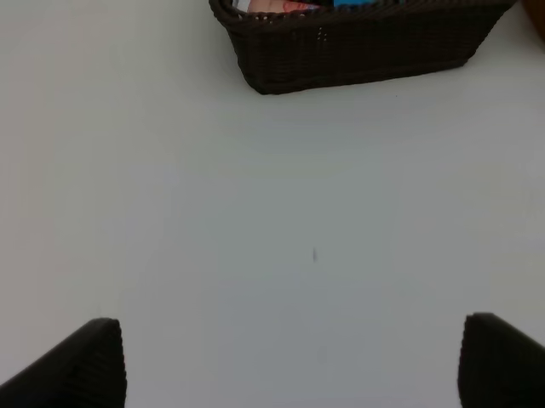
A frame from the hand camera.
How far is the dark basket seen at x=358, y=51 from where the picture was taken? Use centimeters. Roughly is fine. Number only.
37
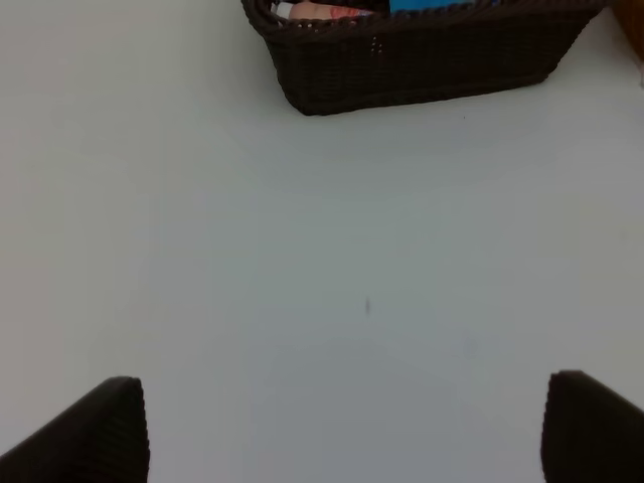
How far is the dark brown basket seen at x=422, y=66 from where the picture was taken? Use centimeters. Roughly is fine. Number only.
37
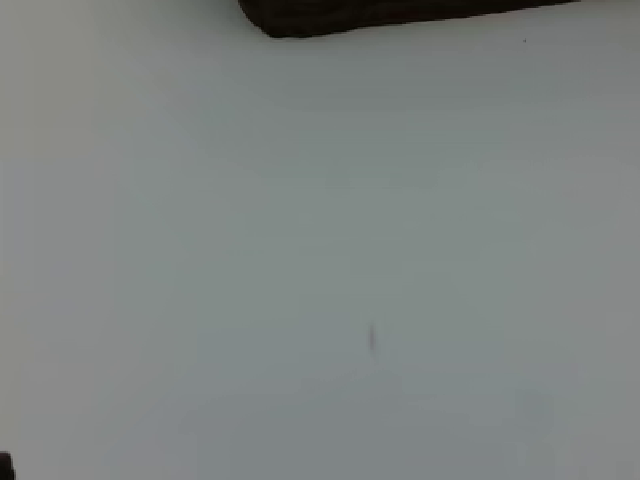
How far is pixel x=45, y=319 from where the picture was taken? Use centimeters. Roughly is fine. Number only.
35
